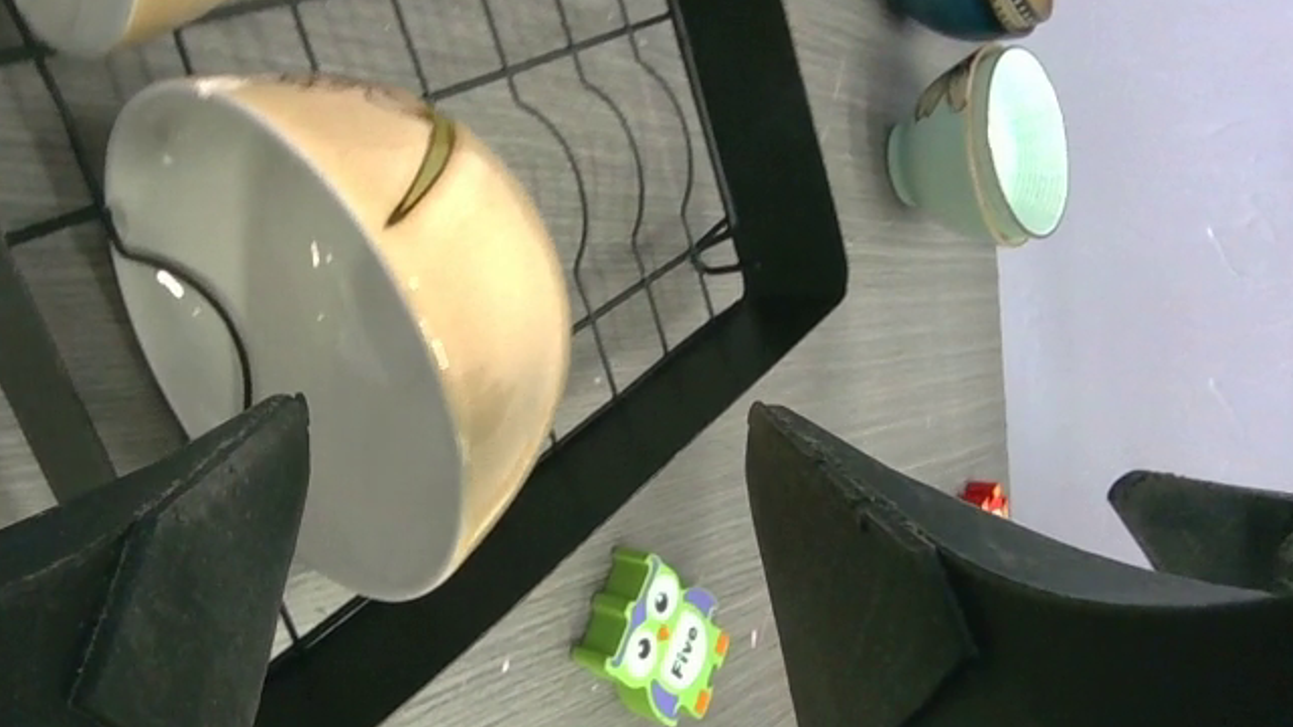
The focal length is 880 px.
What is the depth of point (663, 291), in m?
0.359
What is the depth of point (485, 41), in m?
0.298
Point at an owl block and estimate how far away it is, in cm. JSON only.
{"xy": [655, 645], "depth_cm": 33.8}
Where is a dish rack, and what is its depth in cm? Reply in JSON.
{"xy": [637, 106], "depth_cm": 35.3}
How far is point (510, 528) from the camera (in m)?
0.257
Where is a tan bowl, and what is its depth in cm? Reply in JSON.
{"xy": [322, 206], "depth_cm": 14.2}
